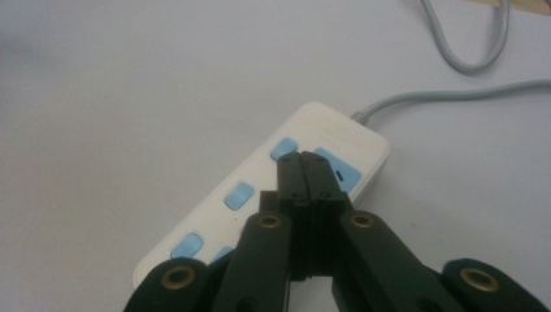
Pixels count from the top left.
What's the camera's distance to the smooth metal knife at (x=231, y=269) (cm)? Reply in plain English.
I can't tell, because I don't see any smooth metal knife.
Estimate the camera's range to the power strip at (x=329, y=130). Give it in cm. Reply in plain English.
Roughly 19.5 cm from the viewpoint.
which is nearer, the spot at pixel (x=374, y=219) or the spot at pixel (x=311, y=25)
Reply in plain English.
The spot at pixel (x=374, y=219) is closest.
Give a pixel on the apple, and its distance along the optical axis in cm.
I can't spot any apple.
